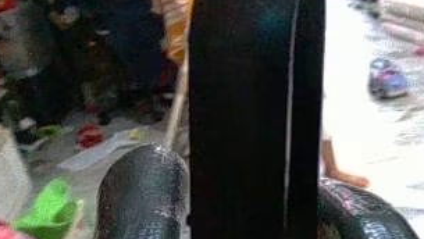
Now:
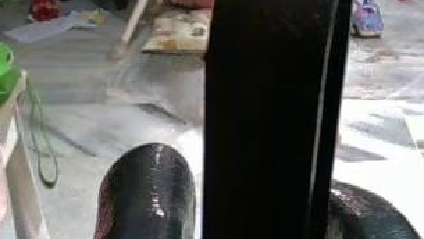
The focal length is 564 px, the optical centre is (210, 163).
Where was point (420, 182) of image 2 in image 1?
out of view
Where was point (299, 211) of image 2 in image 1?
on the gripper
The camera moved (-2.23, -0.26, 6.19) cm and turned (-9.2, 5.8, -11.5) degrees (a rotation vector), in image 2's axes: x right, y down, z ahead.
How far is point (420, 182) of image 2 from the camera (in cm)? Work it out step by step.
In image 1: out of view, so can't triangulate
Depth: about 142.1 cm
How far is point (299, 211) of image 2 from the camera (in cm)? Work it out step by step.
In image 1: it moves with the camera, so can't triangulate
Depth: about 6.0 cm
